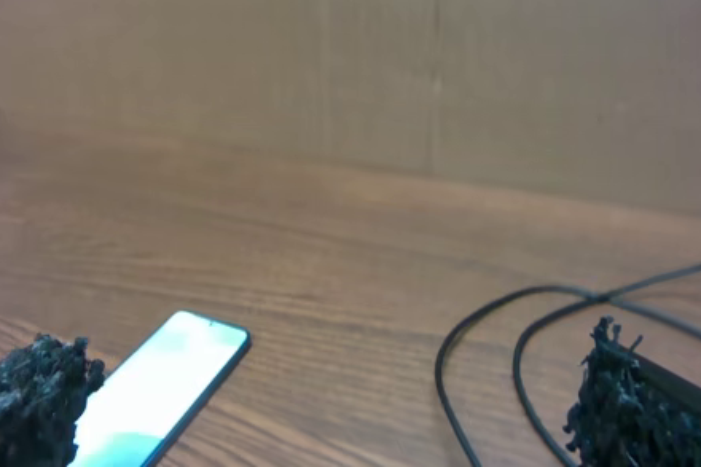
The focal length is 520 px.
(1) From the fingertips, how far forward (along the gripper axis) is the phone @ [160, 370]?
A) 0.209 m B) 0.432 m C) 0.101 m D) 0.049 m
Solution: A
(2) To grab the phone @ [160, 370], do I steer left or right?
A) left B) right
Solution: A
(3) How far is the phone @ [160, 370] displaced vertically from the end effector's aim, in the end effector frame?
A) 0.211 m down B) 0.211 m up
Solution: A
